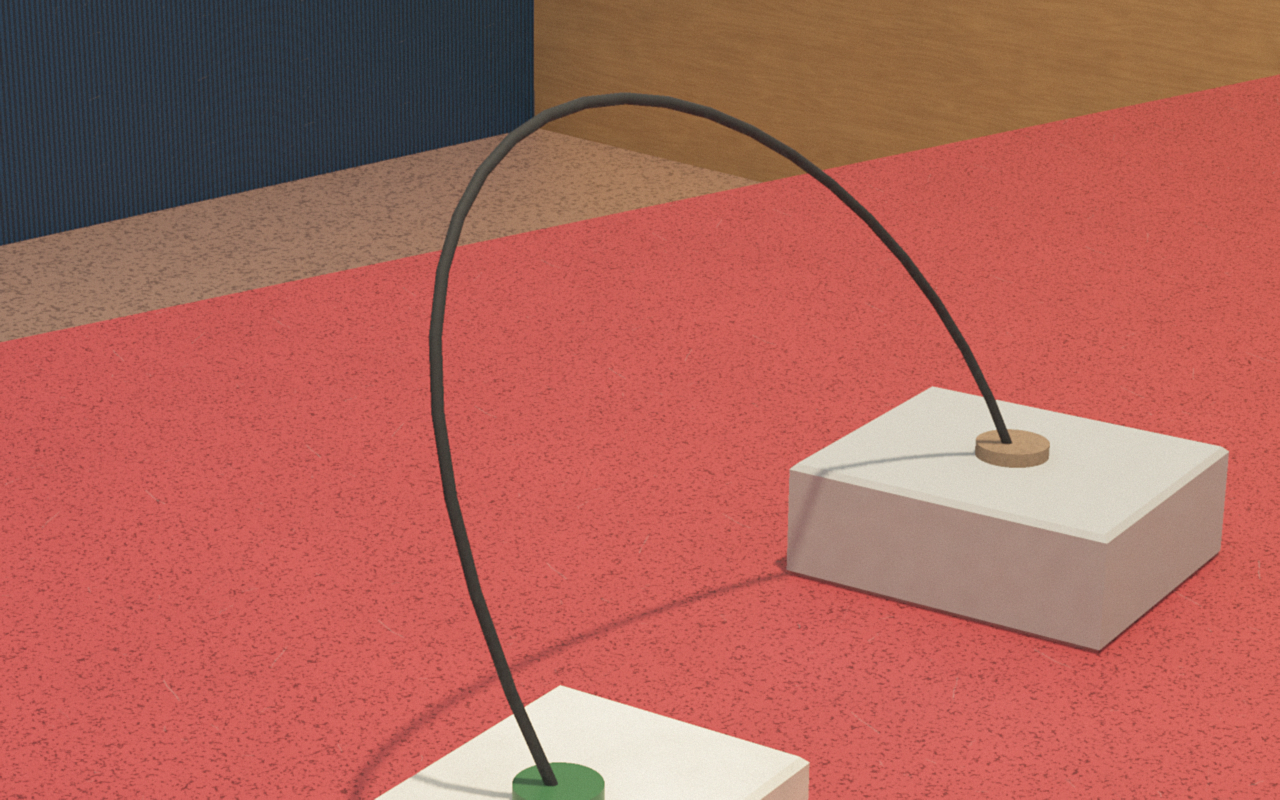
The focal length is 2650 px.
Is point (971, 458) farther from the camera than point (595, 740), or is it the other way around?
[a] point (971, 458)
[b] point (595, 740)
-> a
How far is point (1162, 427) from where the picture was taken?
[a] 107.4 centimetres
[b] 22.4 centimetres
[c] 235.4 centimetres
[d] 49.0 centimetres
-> a
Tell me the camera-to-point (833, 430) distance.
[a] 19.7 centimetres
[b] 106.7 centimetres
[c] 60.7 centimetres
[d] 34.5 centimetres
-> b
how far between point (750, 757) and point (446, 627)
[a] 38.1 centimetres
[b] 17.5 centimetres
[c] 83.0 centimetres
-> b
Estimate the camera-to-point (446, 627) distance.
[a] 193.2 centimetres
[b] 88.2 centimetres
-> b
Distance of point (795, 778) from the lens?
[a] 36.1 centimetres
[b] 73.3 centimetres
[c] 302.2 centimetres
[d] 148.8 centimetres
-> b
